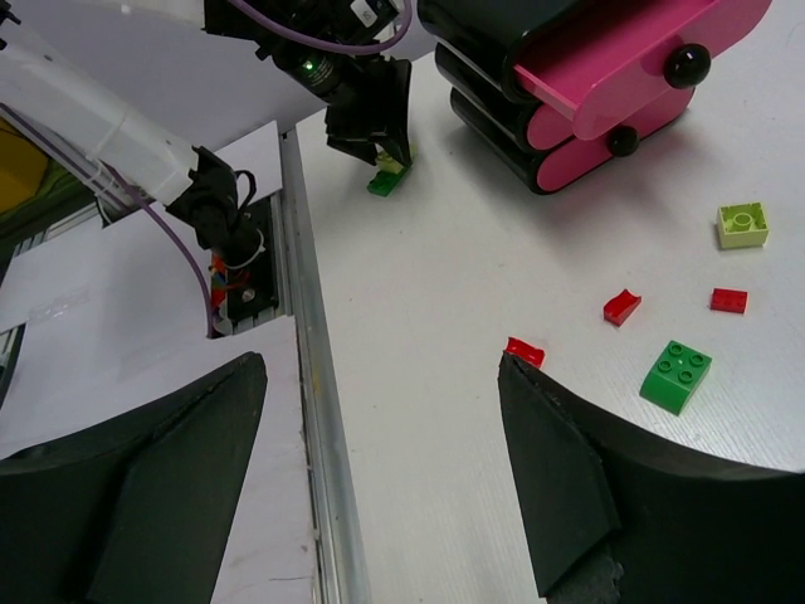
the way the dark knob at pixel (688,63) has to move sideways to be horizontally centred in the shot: left.
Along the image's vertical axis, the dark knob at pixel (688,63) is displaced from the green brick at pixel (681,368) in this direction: up.
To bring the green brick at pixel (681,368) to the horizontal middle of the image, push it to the left.
